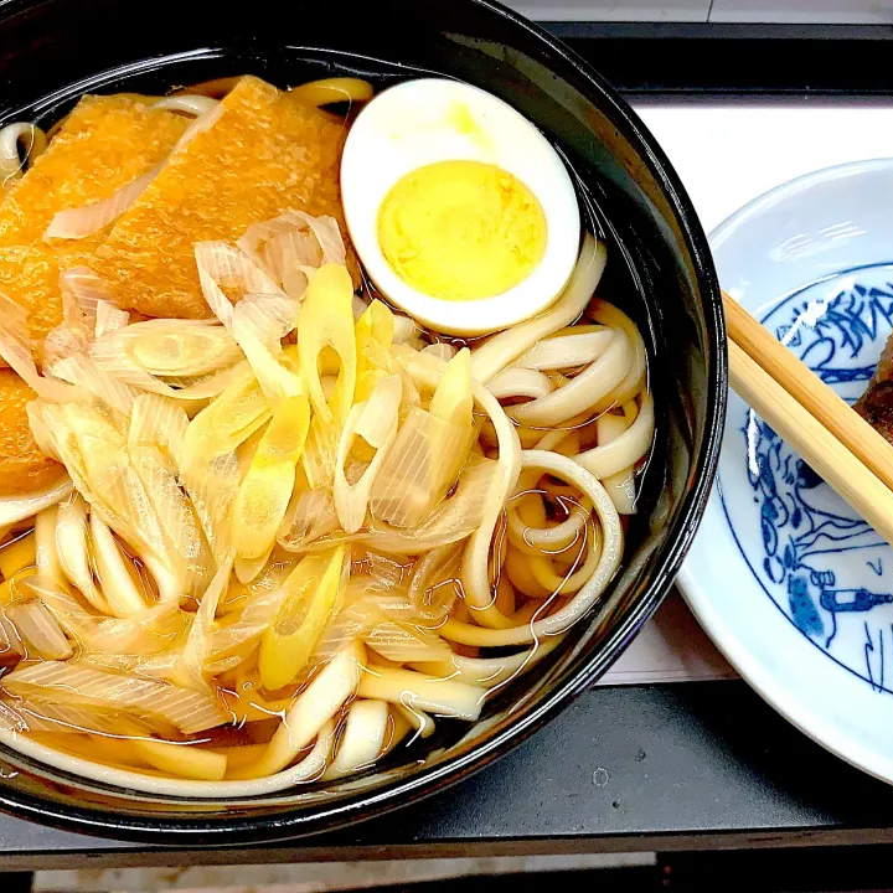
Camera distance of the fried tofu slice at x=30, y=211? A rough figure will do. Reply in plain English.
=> Looks like 9 inches.
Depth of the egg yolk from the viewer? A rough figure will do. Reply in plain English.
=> About 10 inches from the camera.
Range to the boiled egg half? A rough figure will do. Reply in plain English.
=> About 10 inches from the camera.
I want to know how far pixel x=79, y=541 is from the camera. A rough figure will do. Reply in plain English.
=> 9 inches from the camera.
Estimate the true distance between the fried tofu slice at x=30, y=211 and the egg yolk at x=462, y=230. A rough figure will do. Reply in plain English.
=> Somewhere around 3 inches.
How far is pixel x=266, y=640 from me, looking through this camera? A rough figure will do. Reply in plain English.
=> Roughly 8 inches.
